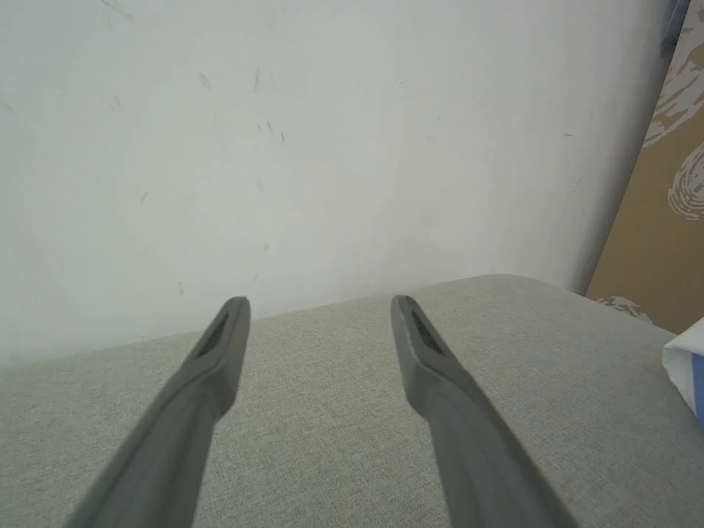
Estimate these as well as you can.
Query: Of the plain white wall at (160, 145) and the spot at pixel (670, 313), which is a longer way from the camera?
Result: The spot at pixel (670, 313) is further.
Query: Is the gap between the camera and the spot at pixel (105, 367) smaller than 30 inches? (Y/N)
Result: Y
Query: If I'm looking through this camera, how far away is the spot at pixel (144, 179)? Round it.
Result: 16 inches.
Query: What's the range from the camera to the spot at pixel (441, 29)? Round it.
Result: The spot at pixel (441, 29) sits about 21 inches away.
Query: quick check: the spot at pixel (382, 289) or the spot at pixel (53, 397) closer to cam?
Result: The spot at pixel (53, 397) is the nearer one.
